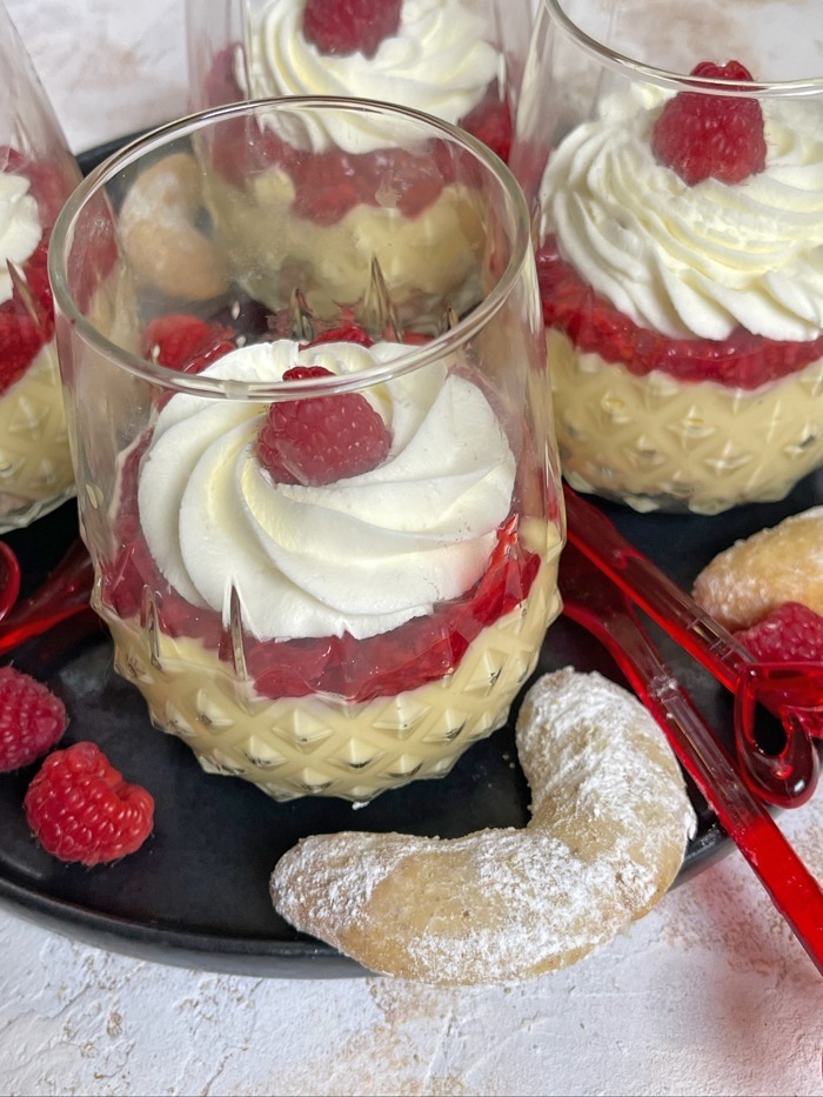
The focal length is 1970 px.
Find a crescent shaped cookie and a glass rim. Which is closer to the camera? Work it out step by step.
Crescent shaped cookie: at (510, 869), depth ≈ 31.2 cm
Glass rim: at (309, 385), depth ≈ 27.7 cm
Comparison: 27.7 < 31.2
Closer to the camera: glass rim
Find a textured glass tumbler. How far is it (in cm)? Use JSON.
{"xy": [314, 439], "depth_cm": 29.6}
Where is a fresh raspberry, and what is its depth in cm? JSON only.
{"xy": [87, 808], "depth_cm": 32.8}
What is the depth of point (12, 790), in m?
0.341
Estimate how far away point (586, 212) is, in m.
0.352
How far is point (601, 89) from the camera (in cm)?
34.9
